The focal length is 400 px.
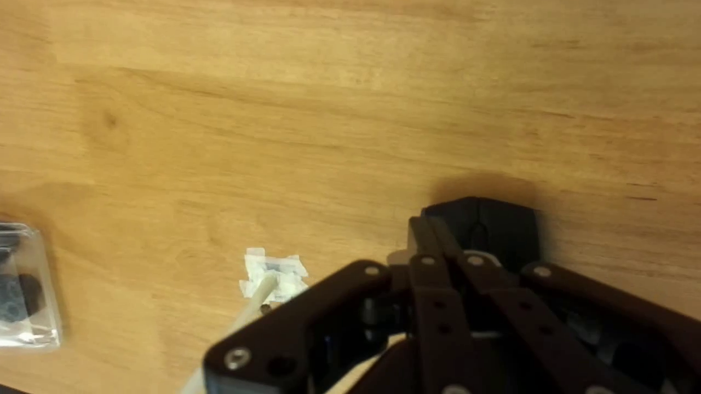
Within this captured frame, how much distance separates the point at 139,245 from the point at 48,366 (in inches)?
7.12

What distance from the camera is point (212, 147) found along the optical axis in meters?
0.239

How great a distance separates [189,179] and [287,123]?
0.078 m

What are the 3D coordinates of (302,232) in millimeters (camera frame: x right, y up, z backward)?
(-30, -21, -243)

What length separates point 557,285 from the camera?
0.370 ft

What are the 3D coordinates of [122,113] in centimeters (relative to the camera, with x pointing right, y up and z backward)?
(-14.1, 5.3, -24.8)

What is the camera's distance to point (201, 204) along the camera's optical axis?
0.838 ft

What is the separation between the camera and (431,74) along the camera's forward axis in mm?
193

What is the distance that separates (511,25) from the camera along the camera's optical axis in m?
0.177

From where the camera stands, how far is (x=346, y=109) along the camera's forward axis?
8.28 inches

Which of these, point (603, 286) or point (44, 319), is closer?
point (603, 286)

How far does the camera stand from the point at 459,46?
0.186m

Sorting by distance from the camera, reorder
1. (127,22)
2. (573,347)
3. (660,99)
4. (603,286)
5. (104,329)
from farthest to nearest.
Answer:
(104,329), (127,22), (660,99), (603,286), (573,347)

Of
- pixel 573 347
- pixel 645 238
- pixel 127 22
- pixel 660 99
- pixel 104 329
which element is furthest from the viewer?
pixel 104 329

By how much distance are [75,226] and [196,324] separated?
11.3cm

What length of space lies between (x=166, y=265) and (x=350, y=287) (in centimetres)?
21.4

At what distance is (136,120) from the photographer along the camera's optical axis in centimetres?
24.7

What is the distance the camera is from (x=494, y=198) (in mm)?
205

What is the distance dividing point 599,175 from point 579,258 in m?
0.044

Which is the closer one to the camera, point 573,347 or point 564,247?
point 573,347

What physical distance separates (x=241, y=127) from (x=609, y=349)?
0.198 metres

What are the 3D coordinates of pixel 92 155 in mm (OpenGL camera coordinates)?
(-171, 28, -266)

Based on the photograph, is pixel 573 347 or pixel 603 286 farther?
pixel 603 286
